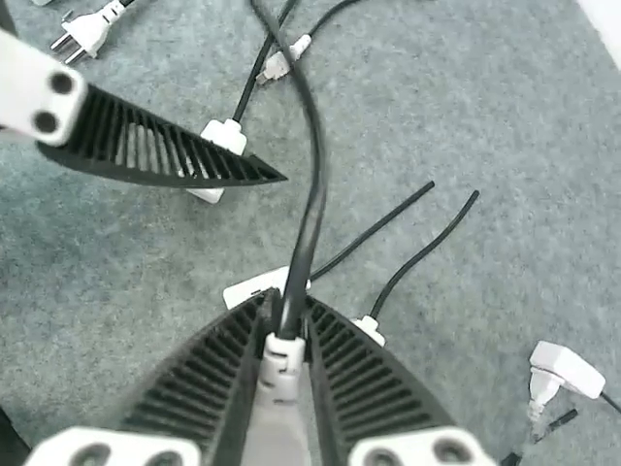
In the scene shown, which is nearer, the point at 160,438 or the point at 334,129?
the point at 160,438

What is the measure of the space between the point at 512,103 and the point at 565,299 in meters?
0.162

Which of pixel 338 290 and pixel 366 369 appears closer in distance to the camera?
pixel 366 369

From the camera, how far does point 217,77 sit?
1.005 ft

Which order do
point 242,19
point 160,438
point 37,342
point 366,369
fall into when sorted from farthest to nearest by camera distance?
point 242,19, point 37,342, point 366,369, point 160,438

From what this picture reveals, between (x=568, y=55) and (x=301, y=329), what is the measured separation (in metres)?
0.385

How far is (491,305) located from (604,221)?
0.429 ft

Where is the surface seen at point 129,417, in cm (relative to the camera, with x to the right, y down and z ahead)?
(-3.5, 3.4, 8.2)

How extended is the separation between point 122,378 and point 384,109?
0.257 m

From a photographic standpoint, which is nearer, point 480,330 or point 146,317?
point 146,317

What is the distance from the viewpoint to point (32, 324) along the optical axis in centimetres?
26.4

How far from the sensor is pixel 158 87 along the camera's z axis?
297mm

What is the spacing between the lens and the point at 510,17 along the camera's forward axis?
369 millimetres

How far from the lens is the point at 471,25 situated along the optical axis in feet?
1.175

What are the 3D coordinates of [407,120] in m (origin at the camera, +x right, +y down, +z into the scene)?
(0.066, -0.085, 0.332)

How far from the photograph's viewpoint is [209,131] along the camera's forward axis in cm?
28.9

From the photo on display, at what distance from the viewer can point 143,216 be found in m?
0.286

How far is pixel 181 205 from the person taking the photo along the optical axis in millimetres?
293

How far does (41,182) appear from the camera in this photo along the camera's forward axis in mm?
274

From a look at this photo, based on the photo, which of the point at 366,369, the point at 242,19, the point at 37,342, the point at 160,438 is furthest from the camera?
the point at 242,19

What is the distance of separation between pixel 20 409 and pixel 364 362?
0.253 metres

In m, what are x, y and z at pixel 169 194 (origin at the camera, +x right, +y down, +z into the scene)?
(-0.100, -0.026, 0.292)

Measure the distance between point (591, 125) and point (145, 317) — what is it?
1.260 feet
